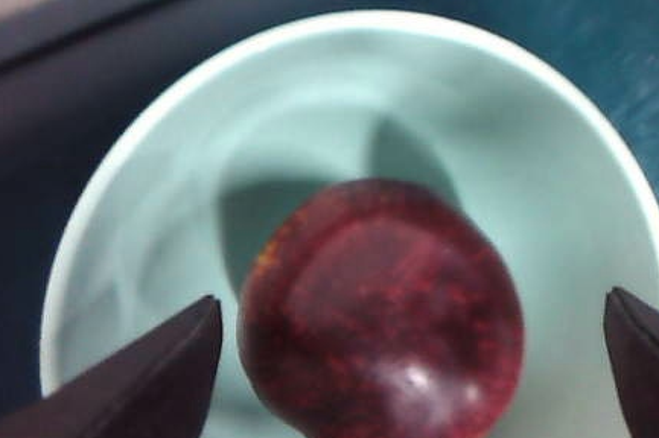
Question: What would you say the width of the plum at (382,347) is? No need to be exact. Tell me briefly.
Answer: The plum at (382,347) measures 0.06 m across.

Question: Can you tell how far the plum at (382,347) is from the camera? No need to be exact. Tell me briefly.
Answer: The range from the camera to the plum at (382,347) is 0.13 m.

